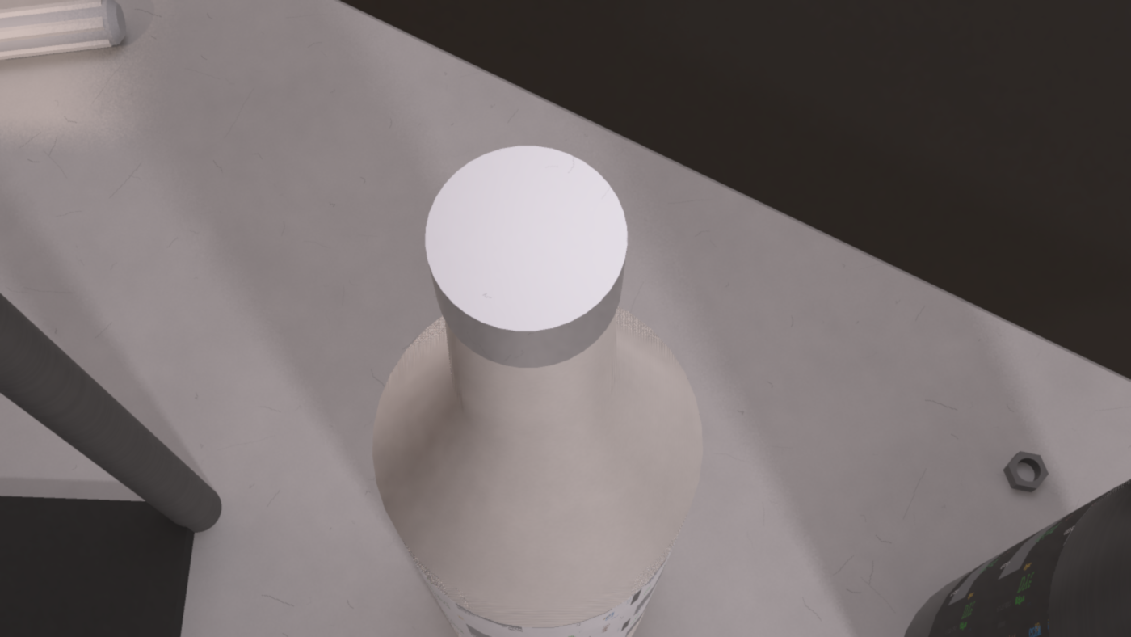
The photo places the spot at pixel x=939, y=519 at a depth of 485mm.
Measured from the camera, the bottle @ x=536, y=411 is 229mm away.
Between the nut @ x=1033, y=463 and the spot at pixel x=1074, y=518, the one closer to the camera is the spot at pixel x=1074, y=518.
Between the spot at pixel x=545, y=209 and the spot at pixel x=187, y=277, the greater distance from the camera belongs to the spot at pixel x=187, y=277.
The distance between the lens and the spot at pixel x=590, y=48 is 1007mm.
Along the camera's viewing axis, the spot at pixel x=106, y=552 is 469mm out.
